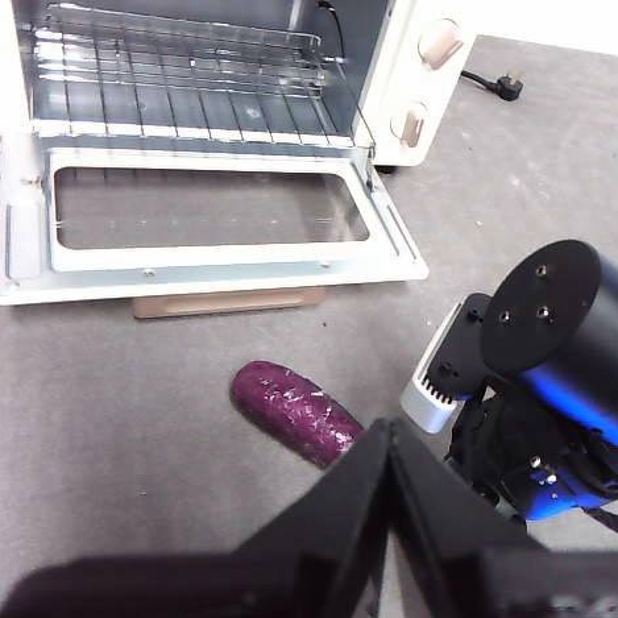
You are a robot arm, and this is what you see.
Input: Do you need to move left to be aligned with the oven at <405, 54>? Answer yes or no.
Output: No
Input: Right or left: which way to slide the gripper toward the eggplant at <293, 413>?
Output: Pretty sure it's left.
Input: What's the approach distance from the fingertips to the oven at <405, 54>?
Output: 16.6 in from the fingertips.
